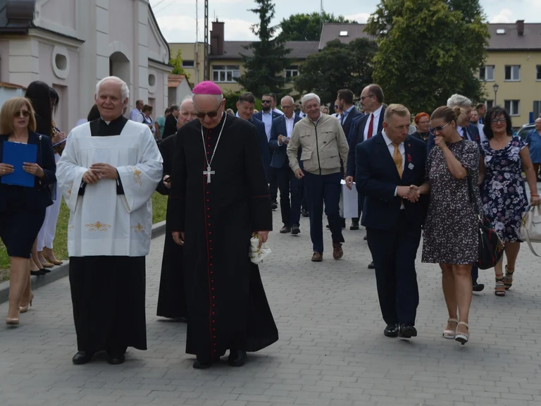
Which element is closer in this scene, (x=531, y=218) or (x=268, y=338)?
(x=268, y=338)

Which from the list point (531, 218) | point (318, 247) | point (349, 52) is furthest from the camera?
point (349, 52)

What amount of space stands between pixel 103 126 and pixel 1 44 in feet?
59.1

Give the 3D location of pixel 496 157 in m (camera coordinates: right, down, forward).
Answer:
(2.20, -0.44, 8.71)

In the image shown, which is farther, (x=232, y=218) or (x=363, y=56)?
(x=363, y=56)

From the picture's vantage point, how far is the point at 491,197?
8.85 meters

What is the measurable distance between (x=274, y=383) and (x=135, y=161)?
1.83m

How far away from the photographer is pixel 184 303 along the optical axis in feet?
25.2

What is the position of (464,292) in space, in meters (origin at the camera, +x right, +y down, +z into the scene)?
(1.47, 0.68, 6.81)

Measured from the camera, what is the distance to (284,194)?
14.8 meters

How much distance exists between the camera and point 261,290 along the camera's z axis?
6421mm

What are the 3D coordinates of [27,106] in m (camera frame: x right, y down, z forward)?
(-2.03, -0.80, 7.67)

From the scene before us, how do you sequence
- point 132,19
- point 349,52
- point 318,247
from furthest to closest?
point 349,52, point 132,19, point 318,247

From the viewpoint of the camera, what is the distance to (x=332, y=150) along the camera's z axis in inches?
452

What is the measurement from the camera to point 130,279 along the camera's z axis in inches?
250

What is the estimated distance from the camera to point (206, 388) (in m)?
5.66

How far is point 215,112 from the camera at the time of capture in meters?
6.19

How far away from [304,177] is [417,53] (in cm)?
5067

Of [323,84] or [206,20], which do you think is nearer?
[206,20]

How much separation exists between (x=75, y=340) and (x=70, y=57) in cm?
1950

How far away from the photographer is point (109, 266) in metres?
6.34

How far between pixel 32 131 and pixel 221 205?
7.98 feet

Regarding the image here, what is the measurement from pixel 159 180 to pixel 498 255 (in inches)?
112
